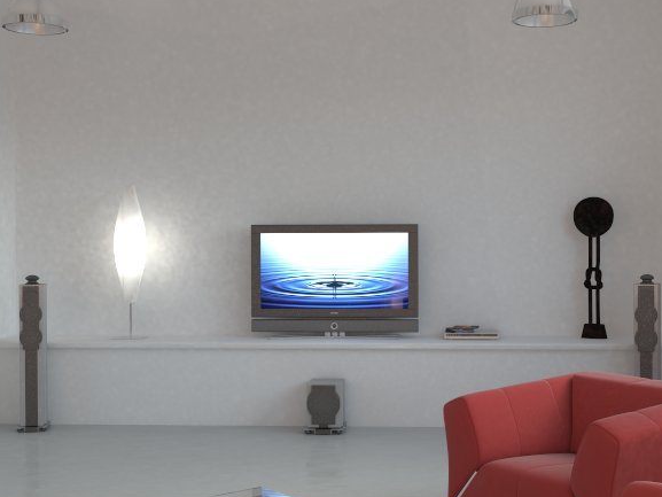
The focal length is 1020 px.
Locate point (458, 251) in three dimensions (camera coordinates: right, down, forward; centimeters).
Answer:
(105, 3, 836)

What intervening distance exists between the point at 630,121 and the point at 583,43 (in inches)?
29.4

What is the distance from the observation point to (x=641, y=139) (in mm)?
8154

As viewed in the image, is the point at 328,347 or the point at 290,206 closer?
the point at 328,347

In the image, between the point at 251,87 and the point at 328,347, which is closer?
the point at 328,347

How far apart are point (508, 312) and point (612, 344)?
101 centimetres

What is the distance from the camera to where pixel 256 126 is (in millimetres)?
8566

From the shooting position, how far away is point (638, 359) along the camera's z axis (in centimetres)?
729

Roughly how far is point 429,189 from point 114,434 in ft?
10.3

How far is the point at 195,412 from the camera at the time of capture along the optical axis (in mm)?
8034

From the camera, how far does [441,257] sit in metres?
8.38

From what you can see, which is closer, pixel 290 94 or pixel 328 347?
pixel 328 347

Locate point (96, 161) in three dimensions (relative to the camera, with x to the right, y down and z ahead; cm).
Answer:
(-197, -74, 874)

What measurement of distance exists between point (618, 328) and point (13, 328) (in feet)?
16.6

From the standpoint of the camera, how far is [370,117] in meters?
8.44

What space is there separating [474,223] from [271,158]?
1.77 metres

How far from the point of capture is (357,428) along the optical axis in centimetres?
778

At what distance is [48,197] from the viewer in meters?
8.80

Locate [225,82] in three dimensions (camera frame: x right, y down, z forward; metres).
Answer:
(-0.88, -1.39, 8.59)

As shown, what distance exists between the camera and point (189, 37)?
863 cm

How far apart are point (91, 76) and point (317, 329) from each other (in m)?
2.88
